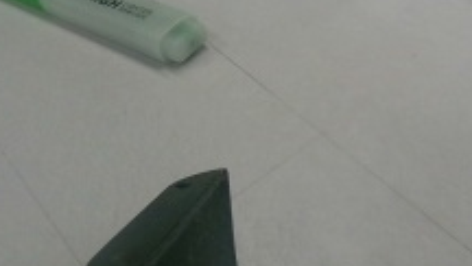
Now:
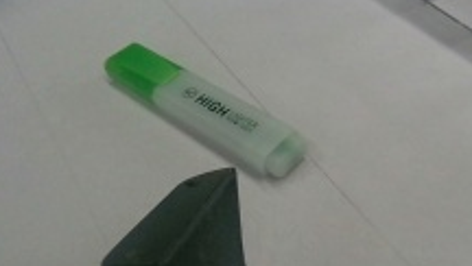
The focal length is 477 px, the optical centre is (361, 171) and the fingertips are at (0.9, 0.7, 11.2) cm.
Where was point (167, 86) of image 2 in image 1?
out of view
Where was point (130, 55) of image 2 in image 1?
out of view
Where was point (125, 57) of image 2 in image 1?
out of view
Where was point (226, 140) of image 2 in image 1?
[119, 31]
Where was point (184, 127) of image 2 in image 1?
[77, 29]
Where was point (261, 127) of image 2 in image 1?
[155, 13]
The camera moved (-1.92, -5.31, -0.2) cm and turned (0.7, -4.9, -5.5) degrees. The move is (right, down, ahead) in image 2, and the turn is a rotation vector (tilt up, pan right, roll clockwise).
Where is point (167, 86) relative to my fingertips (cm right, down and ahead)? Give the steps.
Match in image 1: out of view, so can't triangulate
Estimated depth ≈ 23.0 cm
Right of the camera = (x - centre x) * depth / focal length = (167 - 361) * 23.0 / 477 = -9.4 cm
Down from the camera = (y - centre y) * depth / focal length = (86 - 171) * 23.0 / 477 = -4.1 cm
From the fingertips = (right, down, depth) - fingertips = (-9.4, -4.1, 23.0) - (0.9, 0.7, 11.2) = (-10.3, -4.8, 11.8) cm
If I closed now, would that point be between the fingertips? no
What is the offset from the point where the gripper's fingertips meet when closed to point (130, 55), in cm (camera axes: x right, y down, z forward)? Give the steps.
Match in image 1: out of view, so can't triangulate
Estimated depth ≈ 24.4 cm
Right of the camera ≈ -12.0 cm
Down from the camera ≈ -6.0 cm
From the fingertips = (right, down, depth) - fingertips = (-12.0, -6.0, 24.4) - (0.9, 0.7, 11.2) = (-12.9, -6.7, 13.2) cm
If I closed now, would that point be between the fingertips? no
